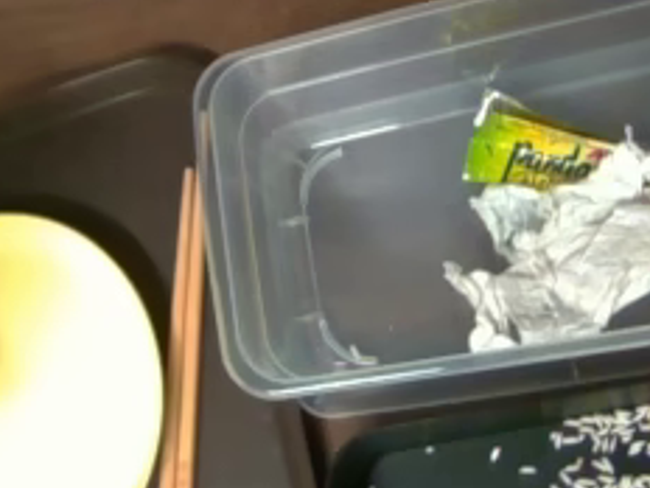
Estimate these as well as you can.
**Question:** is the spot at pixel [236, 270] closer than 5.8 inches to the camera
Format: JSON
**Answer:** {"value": false}

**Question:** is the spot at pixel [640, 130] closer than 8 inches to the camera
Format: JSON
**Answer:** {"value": false}

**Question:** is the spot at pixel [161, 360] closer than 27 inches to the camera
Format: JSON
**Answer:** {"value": true}

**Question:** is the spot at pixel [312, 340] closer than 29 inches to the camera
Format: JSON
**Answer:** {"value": true}

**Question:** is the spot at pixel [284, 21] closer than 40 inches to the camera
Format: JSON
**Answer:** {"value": true}

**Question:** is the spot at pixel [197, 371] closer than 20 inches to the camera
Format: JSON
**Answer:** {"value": true}

